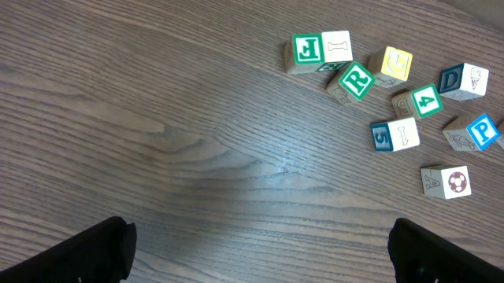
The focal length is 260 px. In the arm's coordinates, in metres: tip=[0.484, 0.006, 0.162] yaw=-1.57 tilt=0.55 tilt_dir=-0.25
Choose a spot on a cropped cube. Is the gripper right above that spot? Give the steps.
Cropped cube: pixel (462, 79)
Where the gripper would land: (227, 187)
Offset right in the image ≈ 0.245 m
Offset up in the image ≈ 0.114 m
Image right, in the arm's axes = (cos(yaw), sin(yaw)) = (cos(-1.57), sin(-1.57)) = (0.001, -1.000)
Image up, in the arm's axes = (-sin(yaw), cos(yaw)) = (1.000, 0.001)
Move = offset right × image right + offset up × image up = 0.245 × (0.001, -1.000) + 0.114 × (1.000, 0.001) = (0.114, -0.245) m
New position = tip + move = (0.484, 0.006) + (0.114, -0.245) = (0.598, -0.239) m
Length of the move = √(0.114² + (-0.245)²) = 0.270 m
Lined up (within 0.02 m)? 0.270 ≥ 0.02, so no
